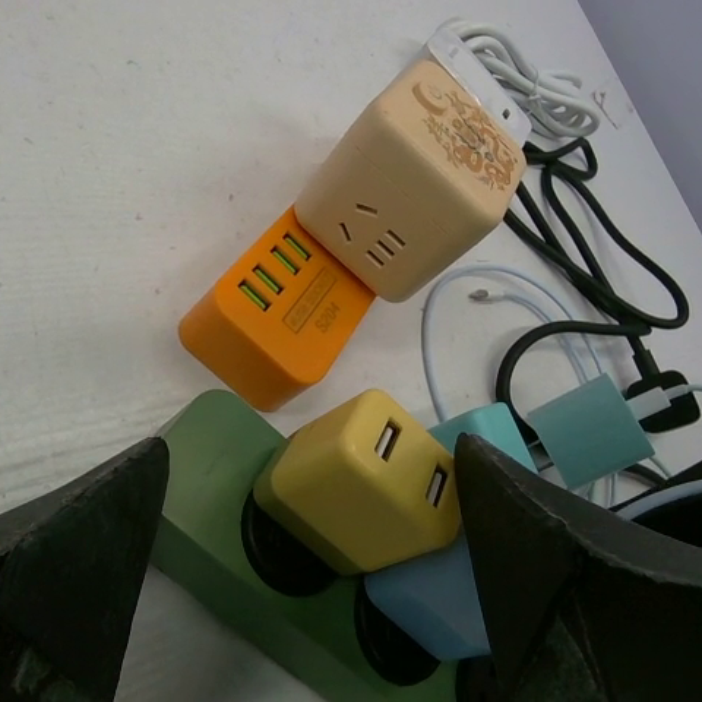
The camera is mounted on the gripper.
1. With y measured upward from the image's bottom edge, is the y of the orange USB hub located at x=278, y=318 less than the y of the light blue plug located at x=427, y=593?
No.
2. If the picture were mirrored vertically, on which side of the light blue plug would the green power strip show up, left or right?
Left.
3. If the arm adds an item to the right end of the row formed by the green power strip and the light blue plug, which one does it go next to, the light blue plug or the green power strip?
The light blue plug.
